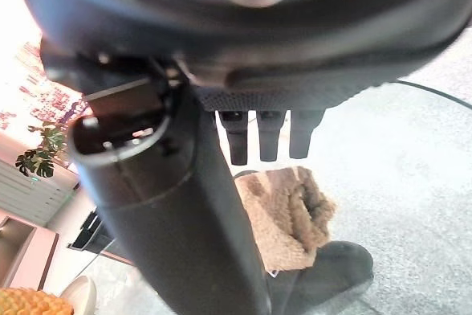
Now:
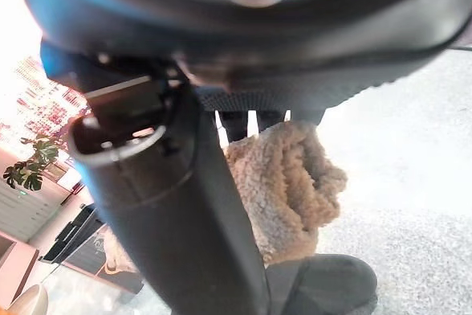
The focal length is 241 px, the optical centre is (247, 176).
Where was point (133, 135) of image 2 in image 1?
on the gripper
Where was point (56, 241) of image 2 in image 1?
[82, 229]
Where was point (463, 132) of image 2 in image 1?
[460, 122]
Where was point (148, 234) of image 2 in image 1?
on the gripper
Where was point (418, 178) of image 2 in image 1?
[415, 167]
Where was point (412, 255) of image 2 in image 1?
[405, 238]
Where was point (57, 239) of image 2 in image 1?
[82, 227]
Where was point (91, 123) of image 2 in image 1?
on the gripper
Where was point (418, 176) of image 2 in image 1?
[415, 164]
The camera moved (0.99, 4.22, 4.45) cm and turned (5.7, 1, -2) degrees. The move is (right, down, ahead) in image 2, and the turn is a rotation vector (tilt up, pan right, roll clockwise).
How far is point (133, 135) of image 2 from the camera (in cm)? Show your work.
Same point in image 1: it moves with the camera, so can't triangulate
Depth by eye: about 6.1 cm
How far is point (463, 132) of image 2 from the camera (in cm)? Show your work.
Same point in image 1: (460, 122)
Lens distortion: small
Without the rotation = (460, 122) rotated by (-5.7, -1, 2) degrees = (451, 154)
Parallax in y = 154 - 132 = 22 px
Pixels from centre = 154 - 176 = -22 px
Depth = (focal length * move down - pixels from centre * move ahead) / parallax = (241 * 4.22 - (-22) * 4.45) / 22 = (1017.02 - (-97.9)) / 22 = 1114.92 / 22 = 50.7 cm
